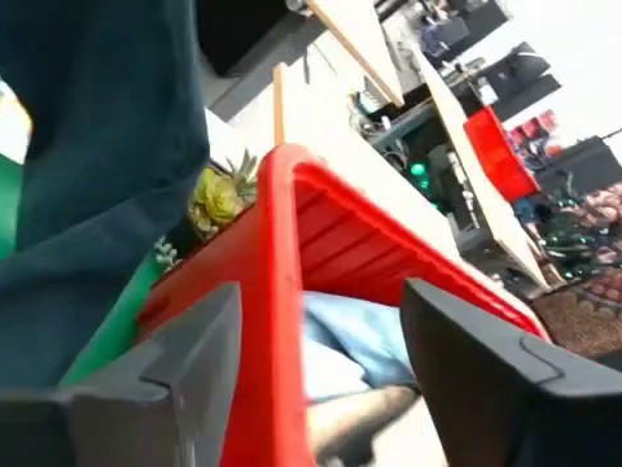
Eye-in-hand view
Query: Quick one: depth of the spot at [599, 396]?
A. 51 mm
B. 145 mm
C. 244 mm
D. 87 mm
Result: A. 51 mm
Query: How distant is the spot at [213, 61] from the spot at [310, 22]?
A. 619 mm
B. 997 mm
C. 1605 mm
Result: A. 619 mm
Query: How do the spot at [213, 61] and the spot at [195, 308] compare, which is closer to the camera?
A. the spot at [213, 61]
B. the spot at [195, 308]
Result: B. the spot at [195, 308]
